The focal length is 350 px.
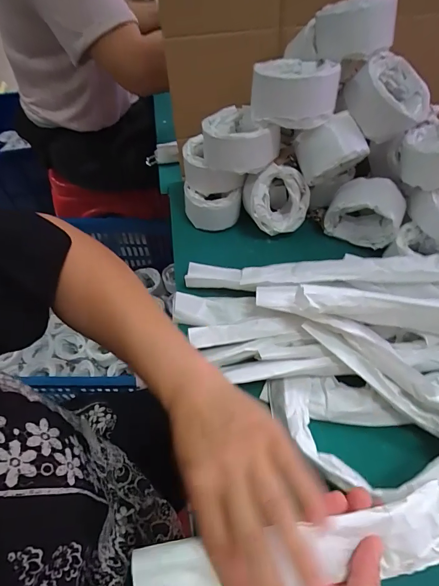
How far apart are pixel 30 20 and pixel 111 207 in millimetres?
483

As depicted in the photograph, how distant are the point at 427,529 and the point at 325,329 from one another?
0.625ft

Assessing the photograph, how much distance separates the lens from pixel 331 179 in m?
0.53

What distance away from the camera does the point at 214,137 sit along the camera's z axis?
0.43m

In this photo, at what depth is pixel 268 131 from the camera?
1.424 ft

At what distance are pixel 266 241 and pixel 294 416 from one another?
0.909ft

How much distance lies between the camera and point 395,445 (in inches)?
14.82

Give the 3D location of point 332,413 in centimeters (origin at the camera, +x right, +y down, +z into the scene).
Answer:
(12.2, 12.9, 38.2)

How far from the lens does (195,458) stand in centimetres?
22.2

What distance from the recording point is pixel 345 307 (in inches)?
14.11

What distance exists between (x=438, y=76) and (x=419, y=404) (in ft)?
2.12

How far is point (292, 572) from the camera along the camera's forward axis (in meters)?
0.18

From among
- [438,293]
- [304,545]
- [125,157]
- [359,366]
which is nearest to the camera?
[304,545]

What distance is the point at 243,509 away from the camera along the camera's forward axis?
0.20m

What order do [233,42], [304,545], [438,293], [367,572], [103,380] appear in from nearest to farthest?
[304,545] < [367,572] < [438,293] < [233,42] < [103,380]

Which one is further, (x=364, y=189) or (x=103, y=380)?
(x=103, y=380)

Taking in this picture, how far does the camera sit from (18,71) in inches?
32.93

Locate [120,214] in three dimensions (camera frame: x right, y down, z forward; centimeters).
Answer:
(-30.7, -24.6, 110.4)

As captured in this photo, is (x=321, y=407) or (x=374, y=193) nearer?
(x=321, y=407)

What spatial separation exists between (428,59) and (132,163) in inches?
26.66

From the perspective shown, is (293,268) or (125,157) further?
(125,157)

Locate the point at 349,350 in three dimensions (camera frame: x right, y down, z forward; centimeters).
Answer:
(14.1, 6.2, 38.5)

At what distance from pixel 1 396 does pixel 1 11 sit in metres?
0.91
